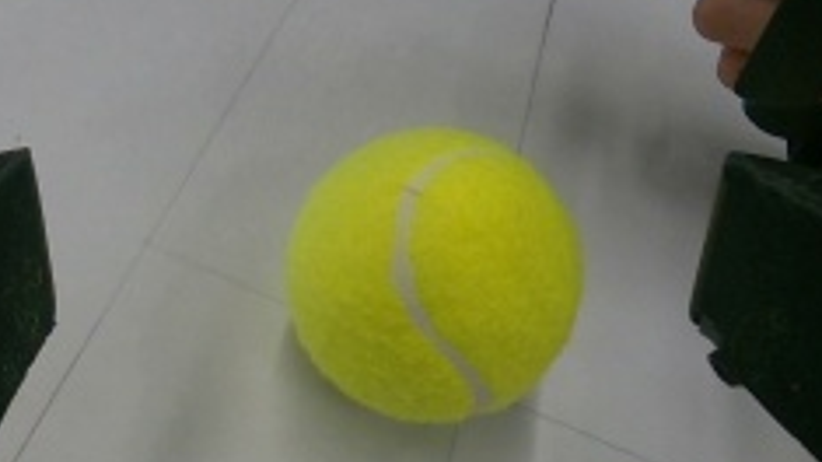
Input: 14 cm of clearance, enough for the tennis ball?
Output: Yes
Input: Estimate the camera's range to the tennis ball. No need to be exact.
Output: 14 cm
